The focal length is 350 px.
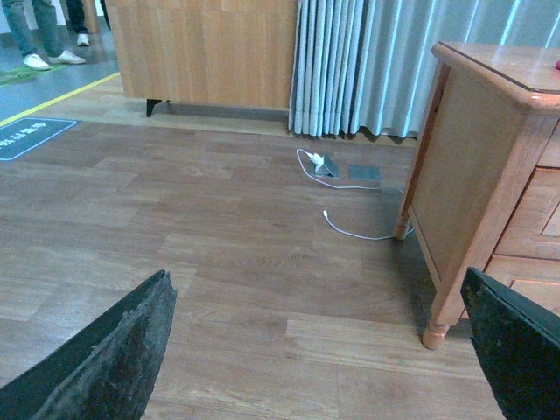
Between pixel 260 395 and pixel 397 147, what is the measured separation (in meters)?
1.321

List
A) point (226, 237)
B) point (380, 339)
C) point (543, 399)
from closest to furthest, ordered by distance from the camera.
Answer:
point (543, 399), point (380, 339), point (226, 237)

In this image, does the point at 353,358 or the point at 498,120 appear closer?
the point at 498,120

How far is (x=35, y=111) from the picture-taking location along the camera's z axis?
185.9cm

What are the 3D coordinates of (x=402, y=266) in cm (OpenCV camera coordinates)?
(33.3, 14.0, 94.3)

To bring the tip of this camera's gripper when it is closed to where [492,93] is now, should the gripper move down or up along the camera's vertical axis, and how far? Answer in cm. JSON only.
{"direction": "up", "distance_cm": 19.1}

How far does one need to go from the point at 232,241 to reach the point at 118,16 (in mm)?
1302

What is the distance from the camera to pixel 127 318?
0.076 m

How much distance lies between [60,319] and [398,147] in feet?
4.776

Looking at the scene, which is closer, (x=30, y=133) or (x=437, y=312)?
(x=437, y=312)

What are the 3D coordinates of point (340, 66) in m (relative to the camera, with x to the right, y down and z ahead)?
(0.264, -0.641, 1.506)

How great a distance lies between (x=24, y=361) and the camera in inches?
26.60

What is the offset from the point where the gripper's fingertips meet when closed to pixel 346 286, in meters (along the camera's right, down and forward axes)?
(0.156, 0.158, 0.771)

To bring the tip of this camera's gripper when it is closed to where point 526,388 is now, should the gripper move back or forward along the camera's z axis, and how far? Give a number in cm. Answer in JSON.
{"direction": "back", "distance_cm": 2.7}

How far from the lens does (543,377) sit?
0.231ft

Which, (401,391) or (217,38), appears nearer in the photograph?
(401,391)

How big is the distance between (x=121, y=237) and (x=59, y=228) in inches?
7.86

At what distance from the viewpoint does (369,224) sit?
110.3 centimetres

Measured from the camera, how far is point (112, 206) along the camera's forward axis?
112.9 cm

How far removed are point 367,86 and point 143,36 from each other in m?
1.071

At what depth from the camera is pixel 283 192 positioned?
4.092 ft

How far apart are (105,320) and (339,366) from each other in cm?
68.6

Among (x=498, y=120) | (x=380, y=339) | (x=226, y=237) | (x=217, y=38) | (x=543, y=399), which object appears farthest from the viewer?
(x=217, y=38)

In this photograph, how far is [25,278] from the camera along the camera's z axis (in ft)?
2.823

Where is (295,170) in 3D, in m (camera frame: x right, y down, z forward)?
(0.061, -0.178, 1.397)

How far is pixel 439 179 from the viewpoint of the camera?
0.737 metres

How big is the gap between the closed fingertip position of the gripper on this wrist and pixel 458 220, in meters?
0.592
